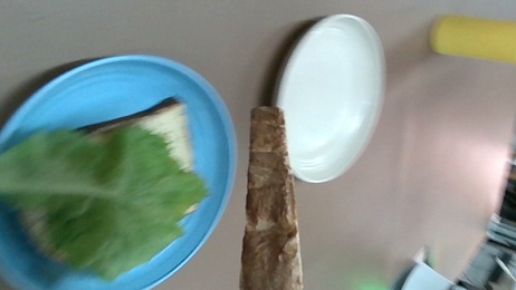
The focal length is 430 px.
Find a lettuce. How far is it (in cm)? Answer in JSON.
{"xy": [112, 193], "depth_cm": 31.1}
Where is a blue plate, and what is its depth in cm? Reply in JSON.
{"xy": [114, 87], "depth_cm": 32.1}
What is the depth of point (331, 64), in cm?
52.3
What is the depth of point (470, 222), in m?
1.307
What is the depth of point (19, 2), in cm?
26.6
